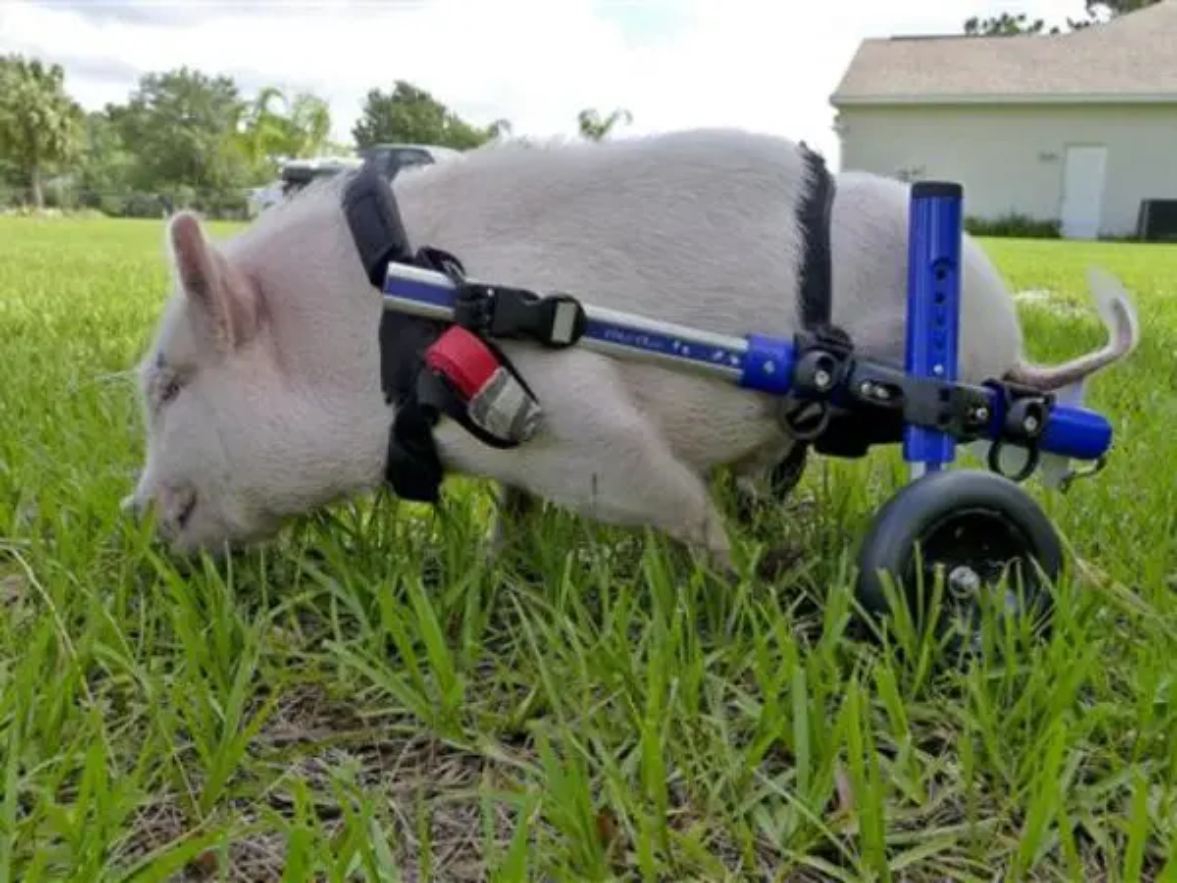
the blue metal frame located at (777,354) span - 41.1 cm.
the blue vertical post located at (934,307) est. width - 2.7 cm.
real-world larger the blue vertical post located at (934,307)/the plastic buckle located at (520,314) - The blue vertical post.
longest side of the pig located at (540,224) - 57.8 cm.
the black harness located at (560,332) distance from the blue vertical post located at (934,307) - 21.2 cm.
